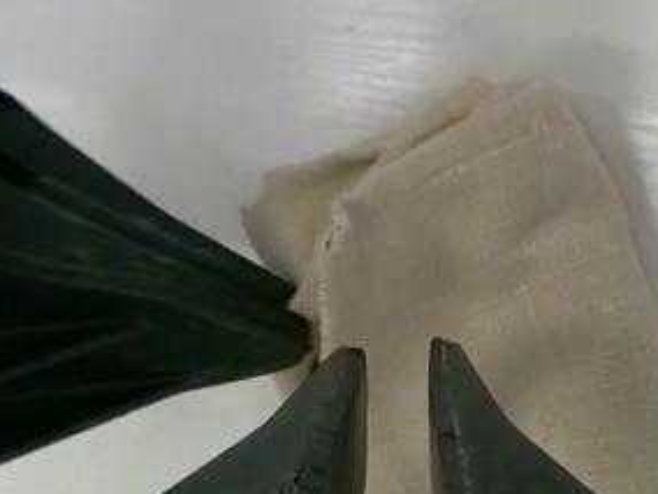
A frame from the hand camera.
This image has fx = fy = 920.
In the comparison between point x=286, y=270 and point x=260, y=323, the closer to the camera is point x=260, y=323.
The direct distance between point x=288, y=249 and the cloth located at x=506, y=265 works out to 52 mm.
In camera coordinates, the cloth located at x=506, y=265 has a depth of 192 mm.
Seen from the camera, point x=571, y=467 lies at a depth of 186 mm.
